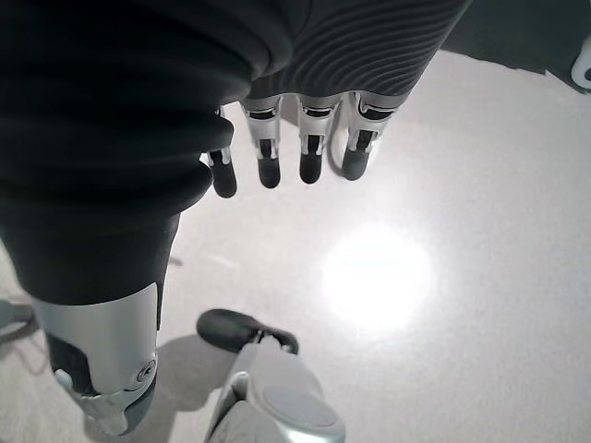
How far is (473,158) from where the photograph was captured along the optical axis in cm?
58.8

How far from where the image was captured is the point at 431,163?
22.88 inches

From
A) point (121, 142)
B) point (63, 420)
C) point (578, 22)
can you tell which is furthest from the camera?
point (578, 22)

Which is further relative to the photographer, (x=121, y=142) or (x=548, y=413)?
(x=548, y=413)

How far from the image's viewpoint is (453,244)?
1.833ft

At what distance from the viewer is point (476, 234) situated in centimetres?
56.4

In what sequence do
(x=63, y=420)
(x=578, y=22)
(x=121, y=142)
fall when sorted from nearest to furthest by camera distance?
1. (x=121, y=142)
2. (x=63, y=420)
3. (x=578, y=22)

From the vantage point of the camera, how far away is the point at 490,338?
53.6cm

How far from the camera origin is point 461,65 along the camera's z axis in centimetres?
62.0

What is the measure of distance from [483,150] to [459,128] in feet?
0.221

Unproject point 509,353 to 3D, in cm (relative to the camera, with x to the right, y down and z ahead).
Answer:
(40.6, 23.4, 53.3)

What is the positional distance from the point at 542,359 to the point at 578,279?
177 mm

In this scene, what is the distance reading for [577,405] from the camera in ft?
1.715

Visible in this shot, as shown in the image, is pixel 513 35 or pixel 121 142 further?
pixel 513 35

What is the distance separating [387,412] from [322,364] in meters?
0.142

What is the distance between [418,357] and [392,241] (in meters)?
0.217

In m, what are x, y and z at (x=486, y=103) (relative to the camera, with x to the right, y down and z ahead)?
(0.418, -0.267, 0.609)

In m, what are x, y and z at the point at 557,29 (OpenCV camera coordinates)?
(0.621, -0.466, 0.647)

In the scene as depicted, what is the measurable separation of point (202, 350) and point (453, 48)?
813mm

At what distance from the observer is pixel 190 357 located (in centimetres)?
50.9

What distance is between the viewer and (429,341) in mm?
531

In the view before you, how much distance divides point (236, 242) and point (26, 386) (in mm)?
425

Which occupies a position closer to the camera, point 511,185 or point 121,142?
point 121,142
